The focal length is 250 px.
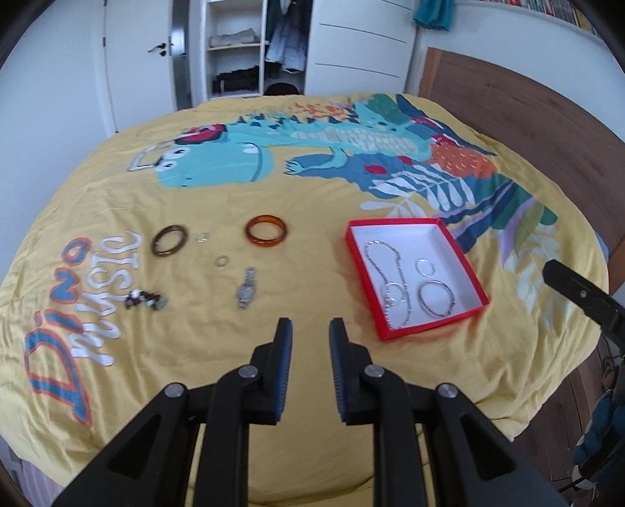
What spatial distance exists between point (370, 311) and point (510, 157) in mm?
778

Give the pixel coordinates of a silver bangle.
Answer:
(434,298)

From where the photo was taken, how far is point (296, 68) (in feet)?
4.074

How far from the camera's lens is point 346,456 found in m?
0.205

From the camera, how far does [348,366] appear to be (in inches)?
3.17

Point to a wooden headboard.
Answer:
(533, 125)

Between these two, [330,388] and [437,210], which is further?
[437,210]

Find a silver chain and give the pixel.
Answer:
[388,272]

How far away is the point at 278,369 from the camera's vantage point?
3.22 inches

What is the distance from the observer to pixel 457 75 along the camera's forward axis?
3.018ft

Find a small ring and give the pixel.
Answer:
(424, 268)

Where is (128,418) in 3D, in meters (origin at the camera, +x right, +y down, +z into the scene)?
(-0.230, 0.204, 0.186)

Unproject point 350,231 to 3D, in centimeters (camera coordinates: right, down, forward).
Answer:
(6.3, -3.7, 40.1)

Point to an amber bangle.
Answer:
(266, 231)

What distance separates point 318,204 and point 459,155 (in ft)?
1.835

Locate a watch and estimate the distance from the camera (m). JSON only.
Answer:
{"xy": [247, 292], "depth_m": 0.349}

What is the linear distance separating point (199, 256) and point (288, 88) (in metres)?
1.859

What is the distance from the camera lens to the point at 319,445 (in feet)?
0.696

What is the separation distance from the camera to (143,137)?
765mm

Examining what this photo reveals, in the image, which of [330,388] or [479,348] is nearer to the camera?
[330,388]

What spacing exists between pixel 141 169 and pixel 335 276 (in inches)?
25.16

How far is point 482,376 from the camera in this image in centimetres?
26.8

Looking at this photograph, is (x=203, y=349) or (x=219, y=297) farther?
(x=219, y=297)
